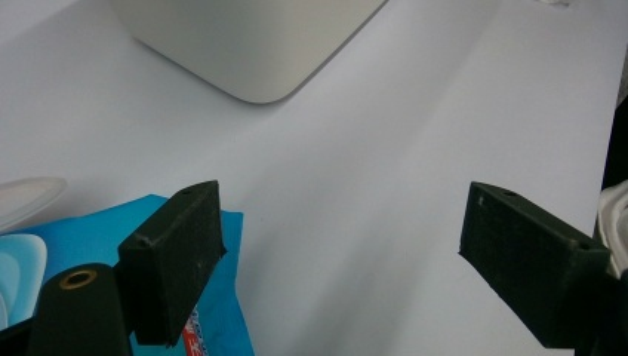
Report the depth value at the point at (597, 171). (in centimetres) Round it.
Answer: 22 cm
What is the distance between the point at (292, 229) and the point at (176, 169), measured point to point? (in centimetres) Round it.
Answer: 9 cm
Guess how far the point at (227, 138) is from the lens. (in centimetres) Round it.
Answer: 22 cm
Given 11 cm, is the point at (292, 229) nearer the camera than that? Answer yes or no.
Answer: No
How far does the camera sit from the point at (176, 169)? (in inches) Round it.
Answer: 8 in
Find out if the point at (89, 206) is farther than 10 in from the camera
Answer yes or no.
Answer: No
